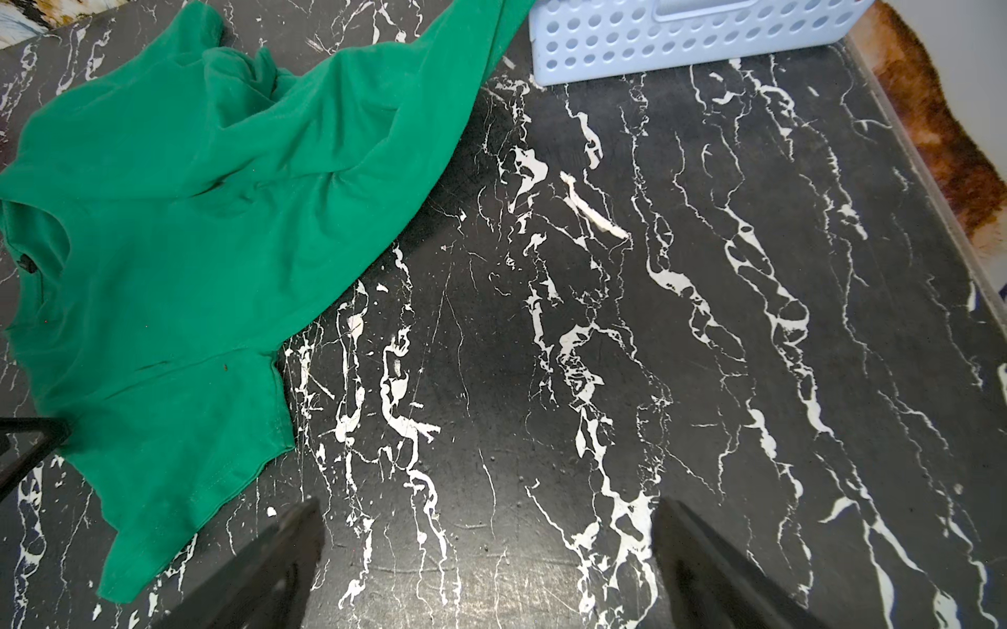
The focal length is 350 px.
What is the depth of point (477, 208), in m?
0.295
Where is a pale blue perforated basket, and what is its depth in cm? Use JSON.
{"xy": [682, 38], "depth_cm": 26.6}
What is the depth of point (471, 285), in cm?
28.0
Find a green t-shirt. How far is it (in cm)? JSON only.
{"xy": [190, 217], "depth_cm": 33.2}
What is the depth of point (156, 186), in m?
0.331
